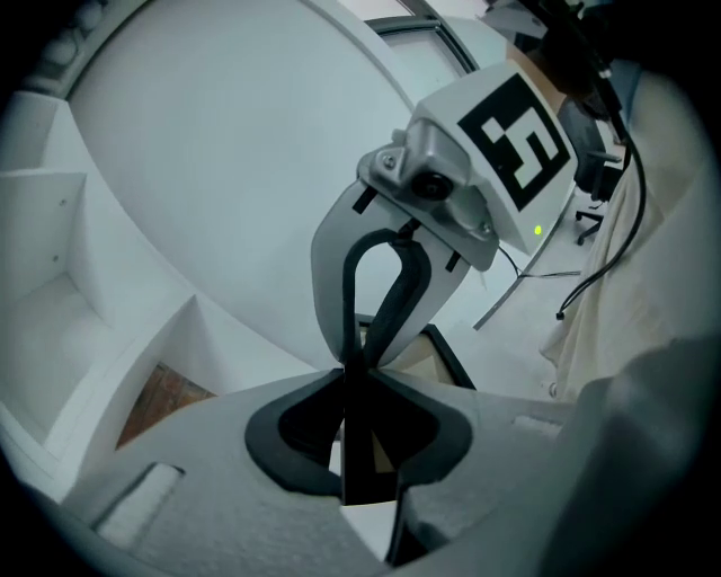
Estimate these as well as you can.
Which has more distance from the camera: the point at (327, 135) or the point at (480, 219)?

the point at (327, 135)

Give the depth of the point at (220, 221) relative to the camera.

around 422 mm

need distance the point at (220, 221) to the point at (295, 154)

around 305 mm

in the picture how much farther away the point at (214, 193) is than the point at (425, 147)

around 318 mm

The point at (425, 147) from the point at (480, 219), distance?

around 64 mm

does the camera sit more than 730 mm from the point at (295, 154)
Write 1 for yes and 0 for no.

0

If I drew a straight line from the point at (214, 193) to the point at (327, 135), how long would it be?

around 378 mm

